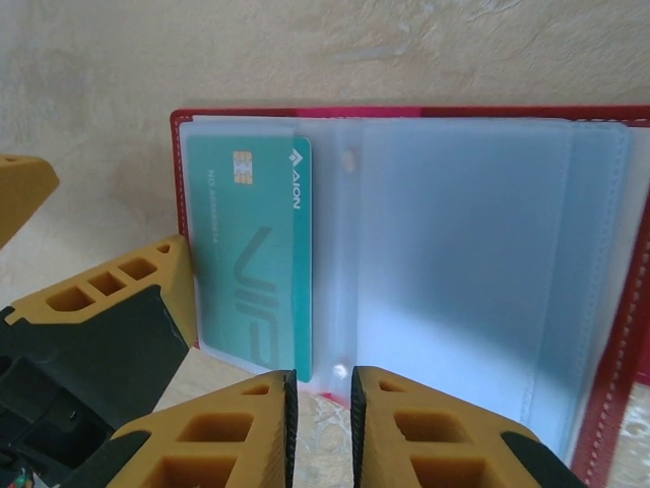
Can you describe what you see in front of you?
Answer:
A red holder with clear plastic sleeves lies open on a pale, mottled surface. A teal card with a chip and the word VIP is tucked into the sleeve on the left, while the sleeves on the right look empty. Yellow and black gripper parts show along the left and bottom of the view.
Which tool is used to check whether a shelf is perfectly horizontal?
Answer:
A spirit level
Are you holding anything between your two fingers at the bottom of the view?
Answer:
No, there is nothing held between those two fingers.
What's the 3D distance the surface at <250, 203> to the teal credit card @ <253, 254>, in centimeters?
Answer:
Around 1.8 cm, point to point.
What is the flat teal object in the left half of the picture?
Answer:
A plastic VIP card
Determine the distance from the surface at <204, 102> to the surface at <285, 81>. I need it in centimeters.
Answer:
roughly 4.1 cm
